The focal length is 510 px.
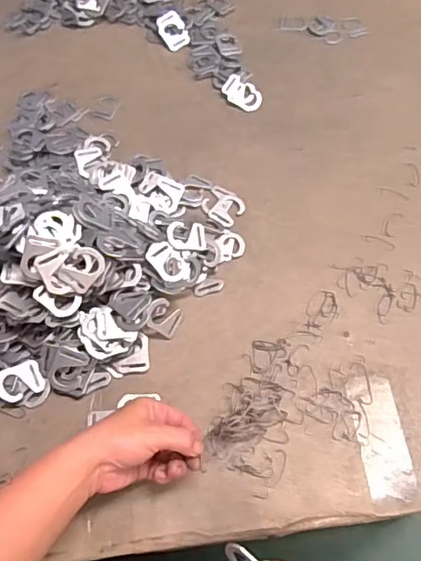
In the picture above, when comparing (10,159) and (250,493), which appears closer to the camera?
(250,493)

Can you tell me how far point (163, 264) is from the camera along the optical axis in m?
0.55

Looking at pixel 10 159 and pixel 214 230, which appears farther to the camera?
pixel 10 159

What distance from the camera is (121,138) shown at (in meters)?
0.70

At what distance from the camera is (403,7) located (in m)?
0.81

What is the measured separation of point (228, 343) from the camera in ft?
1.84

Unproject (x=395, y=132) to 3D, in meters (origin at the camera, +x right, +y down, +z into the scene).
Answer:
(0.247, -0.197, 0.680)

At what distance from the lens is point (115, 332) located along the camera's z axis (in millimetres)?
531

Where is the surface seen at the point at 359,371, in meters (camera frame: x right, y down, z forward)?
(0.159, 0.097, 0.541)

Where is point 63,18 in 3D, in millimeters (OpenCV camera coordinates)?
(-226, -404, 799)

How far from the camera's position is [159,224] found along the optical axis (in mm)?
612

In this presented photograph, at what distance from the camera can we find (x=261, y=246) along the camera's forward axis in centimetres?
61.3

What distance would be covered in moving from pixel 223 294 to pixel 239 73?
0.35m

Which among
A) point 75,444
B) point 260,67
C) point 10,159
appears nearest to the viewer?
point 75,444

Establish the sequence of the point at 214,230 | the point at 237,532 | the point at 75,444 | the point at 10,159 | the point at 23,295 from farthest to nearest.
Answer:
the point at 10,159
the point at 214,230
the point at 23,295
the point at 237,532
the point at 75,444

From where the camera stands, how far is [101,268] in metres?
0.52

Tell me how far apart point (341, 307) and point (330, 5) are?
527 millimetres

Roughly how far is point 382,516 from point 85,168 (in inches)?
20.43

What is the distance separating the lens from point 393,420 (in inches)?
20.30

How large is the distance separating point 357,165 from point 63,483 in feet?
1.66

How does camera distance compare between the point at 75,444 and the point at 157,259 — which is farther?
the point at 157,259

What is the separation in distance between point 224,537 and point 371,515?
0.14m

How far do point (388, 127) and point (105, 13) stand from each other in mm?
468
